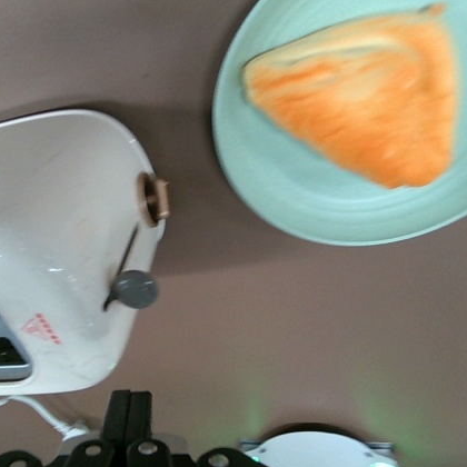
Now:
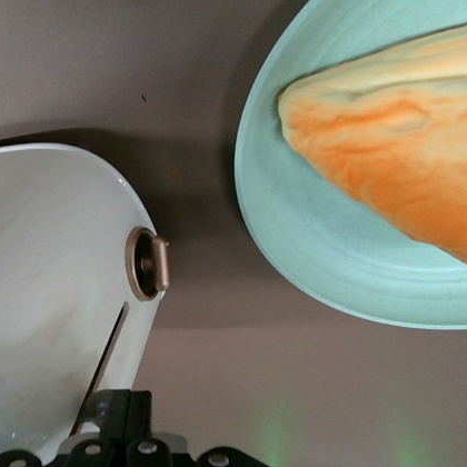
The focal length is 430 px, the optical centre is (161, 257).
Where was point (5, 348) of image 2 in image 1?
[65, 224]
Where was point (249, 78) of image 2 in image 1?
[222, 58]
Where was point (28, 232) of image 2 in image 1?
[71, 160]
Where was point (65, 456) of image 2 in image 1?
on the gripper
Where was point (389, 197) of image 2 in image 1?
[320, 131]
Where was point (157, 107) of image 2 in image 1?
[156, 81]
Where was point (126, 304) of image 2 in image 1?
[137, 223]
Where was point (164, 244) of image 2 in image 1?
[164, 183]
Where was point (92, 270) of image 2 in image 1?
[115, 191]
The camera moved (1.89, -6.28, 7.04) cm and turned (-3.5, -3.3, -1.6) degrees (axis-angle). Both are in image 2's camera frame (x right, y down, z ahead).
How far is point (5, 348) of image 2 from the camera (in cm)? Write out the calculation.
Same point in image 1: (65, 224)
Lens distortion: small
With the camera's turn undone = (65, 224) rotated by (3.5, 3.3, 1.6) degrees = (91, 196)
Parallax in y = 196 - 348 = -152 px
Pixels from centre = 196 - 257 = -61 px
Depth = (focal length · move down - pixels from centre · move ahead) / parallax = (430 · (-6.28) - (-61) · 7.04) / (-152) = (-2700.4 - (-429.44)) / (-152) = -2270.96 / (-152) = 14.9 cm
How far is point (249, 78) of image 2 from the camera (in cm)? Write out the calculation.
Same point in image 1: (222, 58)
Lens distortion: small
With the camera's turn undone = (222, 58) rotated by (3.5, 3.3, 1.6) degrees = (256, 25)
Parallax in y = 25 - 78 = -53 px
Pixels from centre = 25 - 257 = -232 px
Depth = (focal length · move down - pixels from centre · move ahead) / parallax = (430 · (-6.28) - (-232) · 7.04) / (-53) = (-2700.4 - (-1633.28)) / (-53) = -1067.12 / (-53) = 20.1 cm
